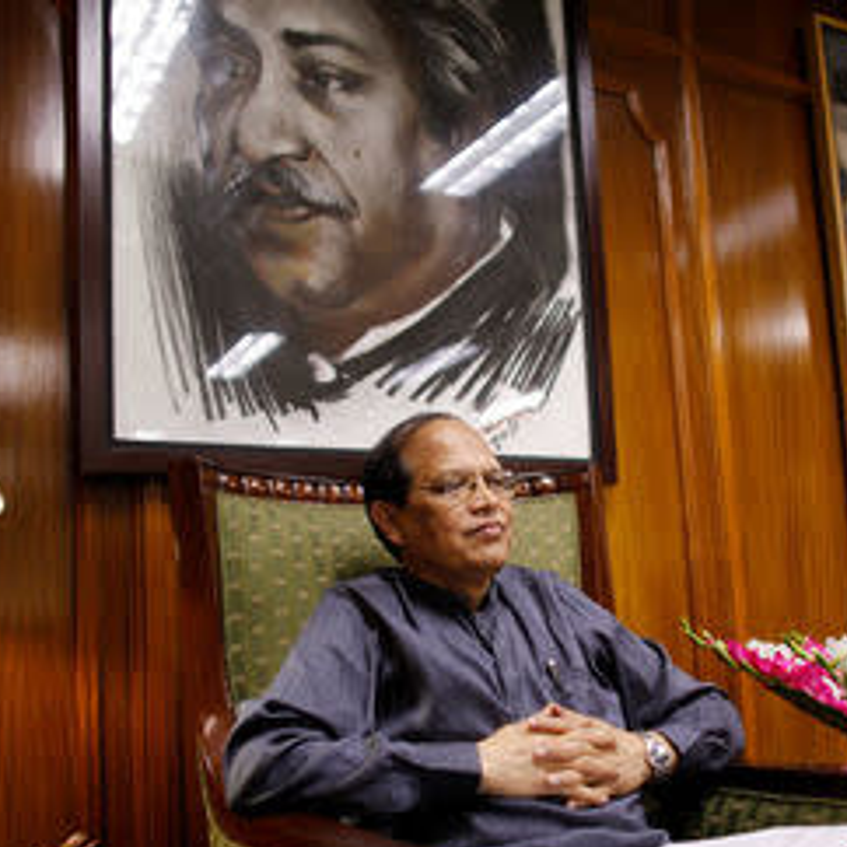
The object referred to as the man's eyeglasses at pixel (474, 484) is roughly 13 cm long.
